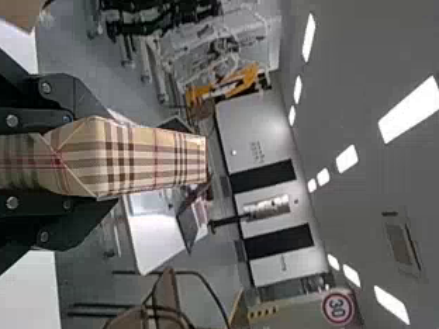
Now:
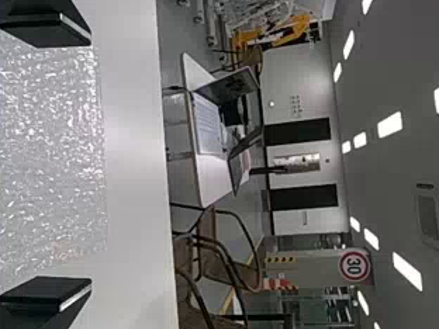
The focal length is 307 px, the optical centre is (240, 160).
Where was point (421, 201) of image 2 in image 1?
[389, 229]
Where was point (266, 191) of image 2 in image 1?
[240, 241]
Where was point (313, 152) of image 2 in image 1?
[280, 195]
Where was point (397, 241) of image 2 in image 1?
[376, 273]
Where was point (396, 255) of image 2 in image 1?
[377, 288]
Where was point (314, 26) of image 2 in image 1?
[262, 75]
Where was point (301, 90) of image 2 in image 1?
[260, 136]
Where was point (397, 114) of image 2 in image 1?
[351, 148]
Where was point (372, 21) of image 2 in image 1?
[315, 66]
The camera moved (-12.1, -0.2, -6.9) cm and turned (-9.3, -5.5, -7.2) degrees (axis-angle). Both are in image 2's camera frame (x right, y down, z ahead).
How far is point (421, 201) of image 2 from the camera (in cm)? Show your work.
Same point in image 1: (389, 229)
Lens distortion: small
Without the rotation = (389, 229) rotated by (9.3, 5.5, 7.2) degrees = (415, 201)
Disparity in x = 415 - 421 = -6 px, too small to triangulate
Depth ≈ 391.7 cm
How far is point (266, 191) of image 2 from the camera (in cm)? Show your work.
Same point in image 1: (240, 241)
Lens distortion: small
Without the rotation = (240, 241) rotated by (9.3, 5.5, 7.2) degrees = (262, 191)
Disparity in x = 262 - 266 = -4 px, too small to triangulate
Depth ≈ 762.0 cm
